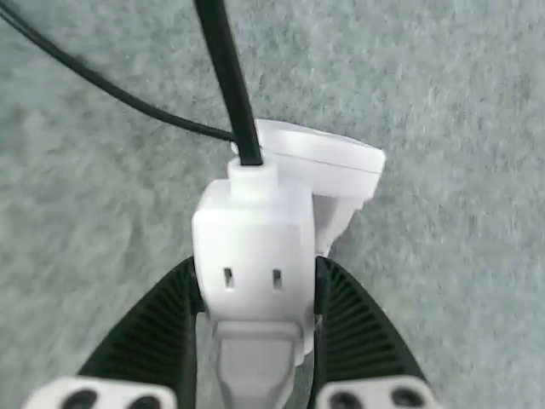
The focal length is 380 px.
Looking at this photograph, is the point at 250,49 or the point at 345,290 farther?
the point at 250,49

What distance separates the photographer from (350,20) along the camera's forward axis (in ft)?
0.550

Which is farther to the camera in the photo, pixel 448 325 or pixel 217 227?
pixel 448 325

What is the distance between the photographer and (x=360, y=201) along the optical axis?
0.152m

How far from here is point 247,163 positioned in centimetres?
10.2

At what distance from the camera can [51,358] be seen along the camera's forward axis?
134 mm

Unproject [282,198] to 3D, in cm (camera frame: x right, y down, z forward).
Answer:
(0.0, -0.2, 10.6)

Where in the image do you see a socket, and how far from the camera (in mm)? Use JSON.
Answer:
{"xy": [251, 226], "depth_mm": 101}

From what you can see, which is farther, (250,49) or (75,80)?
(250,49)

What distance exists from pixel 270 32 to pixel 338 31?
0.033 m

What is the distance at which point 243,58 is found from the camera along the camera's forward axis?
150 millimetres

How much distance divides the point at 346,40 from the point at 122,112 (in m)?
0.099

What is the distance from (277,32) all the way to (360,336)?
0.393ft

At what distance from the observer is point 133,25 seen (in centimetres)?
13.1

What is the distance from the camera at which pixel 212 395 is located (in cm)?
16.4

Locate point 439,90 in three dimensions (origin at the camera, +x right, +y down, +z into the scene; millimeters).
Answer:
(81, -58, 196)

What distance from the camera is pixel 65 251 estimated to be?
13.2 centimetres

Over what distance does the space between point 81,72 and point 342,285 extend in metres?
0.107
